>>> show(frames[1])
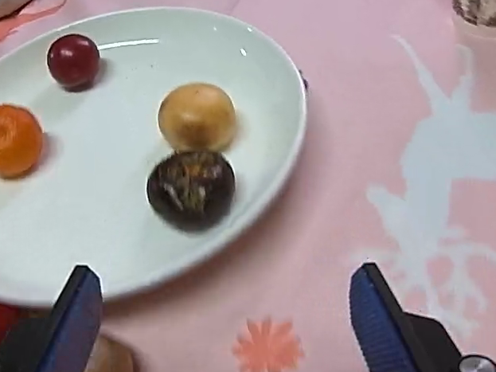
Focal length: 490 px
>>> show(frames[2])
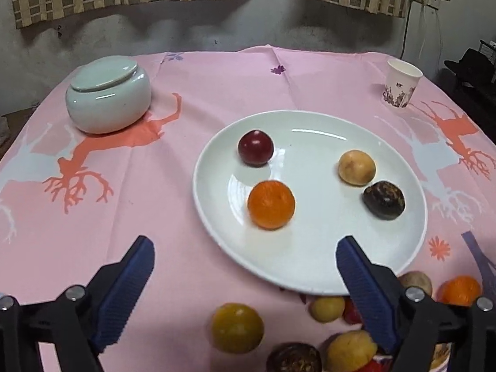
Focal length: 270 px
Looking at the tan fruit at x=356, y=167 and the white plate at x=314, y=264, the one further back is the tan fruit.
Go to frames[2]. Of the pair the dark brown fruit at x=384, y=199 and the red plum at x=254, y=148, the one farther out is the red plum.
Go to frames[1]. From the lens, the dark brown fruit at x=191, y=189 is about nine inches away.
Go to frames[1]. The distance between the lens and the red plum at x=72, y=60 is thirteen inches.
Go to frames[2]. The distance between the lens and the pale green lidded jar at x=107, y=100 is thirteen inches.
